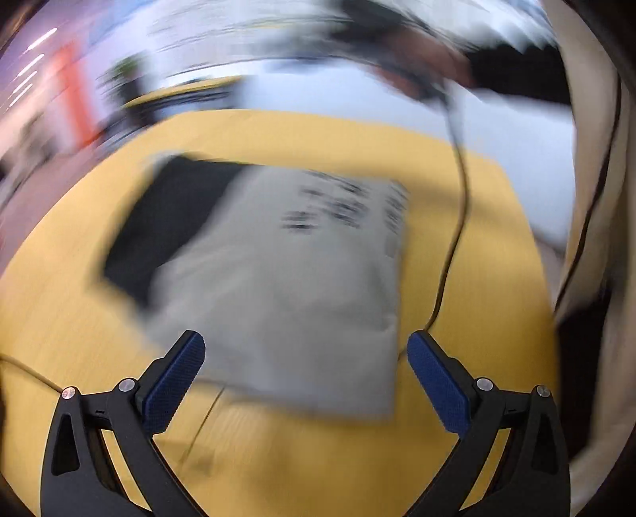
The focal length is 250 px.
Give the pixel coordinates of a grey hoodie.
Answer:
(286,274)

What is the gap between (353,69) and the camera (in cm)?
118.6

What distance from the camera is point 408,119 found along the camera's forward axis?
4.286ft

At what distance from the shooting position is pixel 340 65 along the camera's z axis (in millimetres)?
1187

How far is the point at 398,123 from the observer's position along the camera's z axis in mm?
1365

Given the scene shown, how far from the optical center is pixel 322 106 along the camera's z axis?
4.849ft

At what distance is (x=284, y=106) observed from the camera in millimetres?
1573

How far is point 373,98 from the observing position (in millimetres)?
1297

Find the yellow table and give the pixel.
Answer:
(318, 449)

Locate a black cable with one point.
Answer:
(460, 224)
